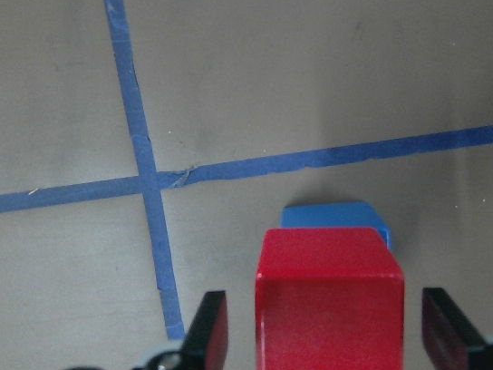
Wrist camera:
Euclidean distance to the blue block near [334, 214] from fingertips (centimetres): 6
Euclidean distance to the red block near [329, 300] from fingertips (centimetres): 2
